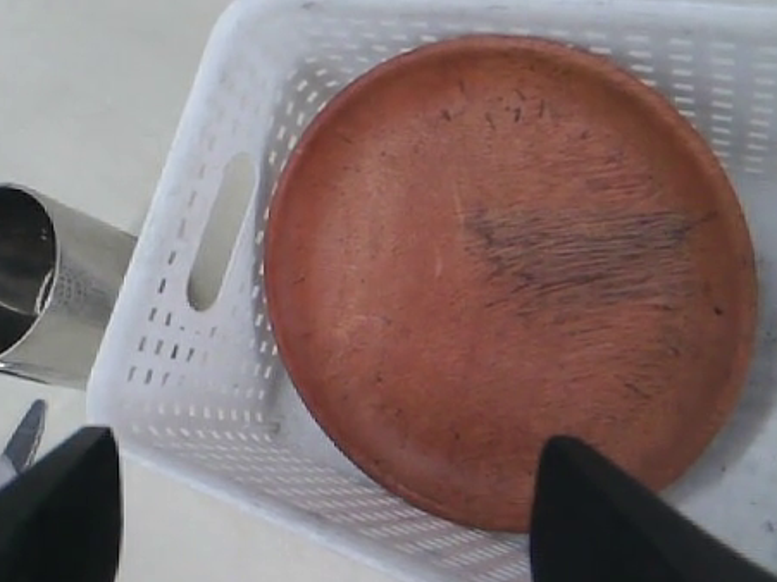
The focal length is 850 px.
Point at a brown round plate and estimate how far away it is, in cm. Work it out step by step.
Position in the image: (510, 257)
Opposite edges: (280, 347), (740, 207)
Span in pixels = sqrt((740 - 280)^2 + (347 - 207)^2) = 481 px
Actual span ≈ 14.5 cm
Depth = focal length * actual span / span in pixels = 850 * 14.5 / 481 = 25.6 cm
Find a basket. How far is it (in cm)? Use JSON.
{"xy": [193, 391], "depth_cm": 27.8}
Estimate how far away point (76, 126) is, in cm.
40.7
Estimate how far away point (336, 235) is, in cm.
27.9
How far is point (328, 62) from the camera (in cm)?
27.9
